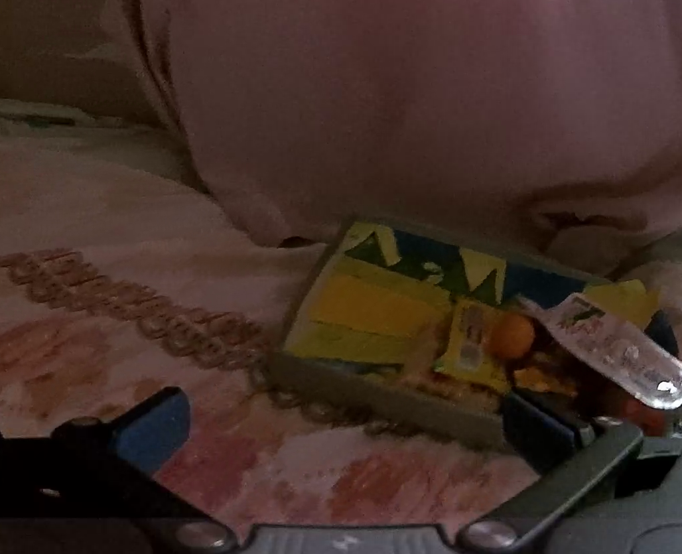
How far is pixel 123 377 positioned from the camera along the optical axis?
31.0 centimetres

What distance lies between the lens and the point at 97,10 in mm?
632

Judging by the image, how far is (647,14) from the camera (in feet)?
1.463

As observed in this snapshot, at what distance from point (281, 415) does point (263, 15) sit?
469 millimetres

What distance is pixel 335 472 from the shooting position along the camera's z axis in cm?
29.2

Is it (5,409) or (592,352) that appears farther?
(592,352)

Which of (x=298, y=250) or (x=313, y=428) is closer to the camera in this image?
(x=313, y=428)

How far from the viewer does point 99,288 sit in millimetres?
368

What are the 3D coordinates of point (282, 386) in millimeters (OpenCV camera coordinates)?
(-41, 77, 338)

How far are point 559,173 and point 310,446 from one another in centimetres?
47.7

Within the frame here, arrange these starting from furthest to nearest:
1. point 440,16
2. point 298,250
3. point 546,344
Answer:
point 440,16 > point 298,250 > point 546,344

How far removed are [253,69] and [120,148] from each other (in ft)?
0.669

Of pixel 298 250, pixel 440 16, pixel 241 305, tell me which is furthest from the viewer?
pixel 440 16

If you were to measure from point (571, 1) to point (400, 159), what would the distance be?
303mm

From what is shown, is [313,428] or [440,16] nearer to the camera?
[313,428]

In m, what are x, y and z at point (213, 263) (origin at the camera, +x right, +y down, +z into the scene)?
(-0.112, -0.012, 0.424)

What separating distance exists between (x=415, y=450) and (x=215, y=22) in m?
0.520

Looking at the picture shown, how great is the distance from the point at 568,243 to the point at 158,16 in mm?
609

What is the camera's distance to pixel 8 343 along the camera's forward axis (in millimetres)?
305

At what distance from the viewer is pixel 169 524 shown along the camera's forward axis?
0.063 metres

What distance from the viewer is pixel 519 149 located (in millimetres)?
578

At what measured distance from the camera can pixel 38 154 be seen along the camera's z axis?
49.8 centimetres

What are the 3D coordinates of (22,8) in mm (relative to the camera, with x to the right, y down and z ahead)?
(-557, -464, 626)
